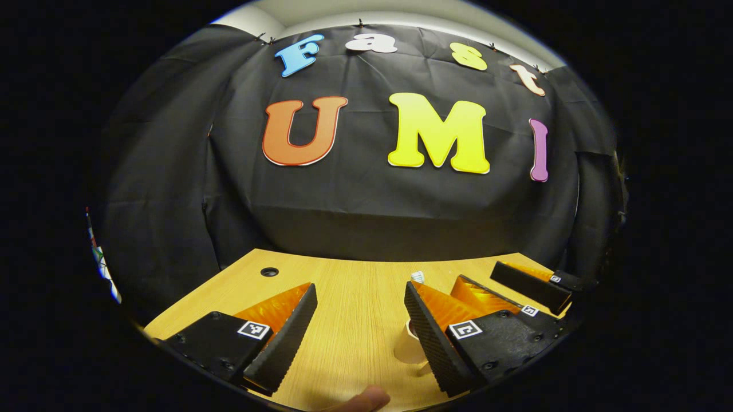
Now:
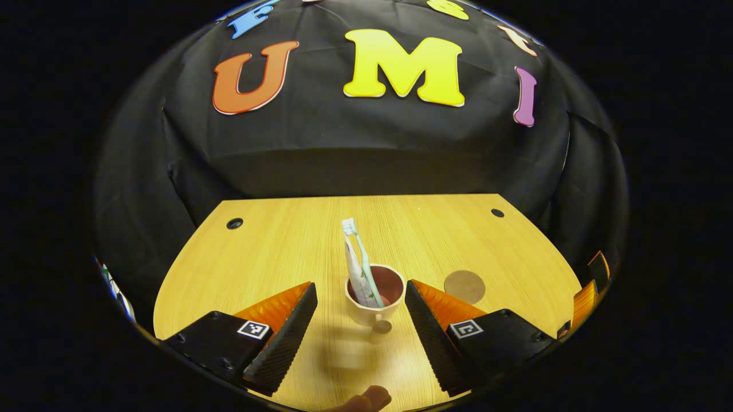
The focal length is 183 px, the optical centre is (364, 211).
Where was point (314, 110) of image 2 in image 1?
[361, 177]
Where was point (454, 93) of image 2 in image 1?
[481, 161]
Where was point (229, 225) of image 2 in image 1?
[262, 272]
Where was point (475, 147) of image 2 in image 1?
[498, 211]
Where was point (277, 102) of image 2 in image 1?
[326, 162]
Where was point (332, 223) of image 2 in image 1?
[370, 285]
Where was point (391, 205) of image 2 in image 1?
[425, 270]
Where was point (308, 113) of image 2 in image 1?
[355, 179]
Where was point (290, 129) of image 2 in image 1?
[337, 191]
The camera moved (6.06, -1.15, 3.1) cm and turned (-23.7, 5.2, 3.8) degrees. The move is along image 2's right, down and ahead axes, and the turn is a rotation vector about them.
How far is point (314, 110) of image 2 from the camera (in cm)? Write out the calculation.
Match in image 1: (361, 177)
Lens distortion: too large to triangulate
Depth ≈ 38.0 cm
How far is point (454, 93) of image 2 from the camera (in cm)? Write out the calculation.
Match in image 1: (481, 161)
Lens distortion: too large to triangulate
Depth ≈ 36.5 cm
